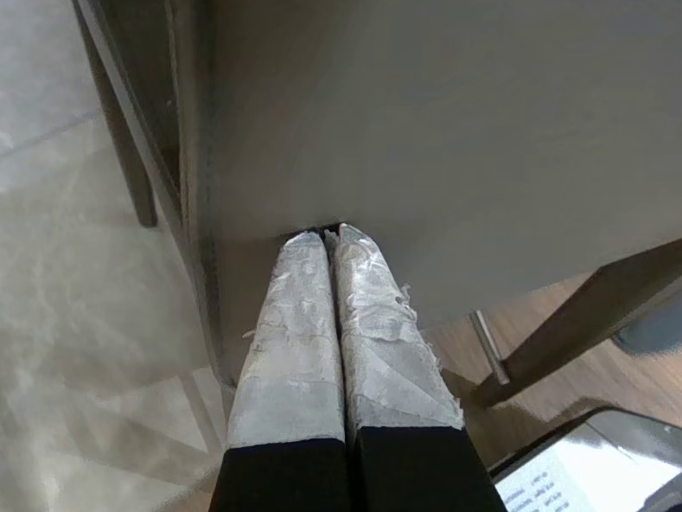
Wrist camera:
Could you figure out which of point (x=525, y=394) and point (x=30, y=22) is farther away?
point (x=30, y=22)

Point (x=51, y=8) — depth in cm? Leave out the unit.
103.8

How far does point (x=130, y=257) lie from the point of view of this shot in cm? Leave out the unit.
80.3

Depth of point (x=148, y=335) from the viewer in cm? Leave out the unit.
75.0

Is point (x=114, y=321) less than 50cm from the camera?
nope

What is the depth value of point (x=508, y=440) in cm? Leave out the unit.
77.7

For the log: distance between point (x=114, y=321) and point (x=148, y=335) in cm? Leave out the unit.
5.2

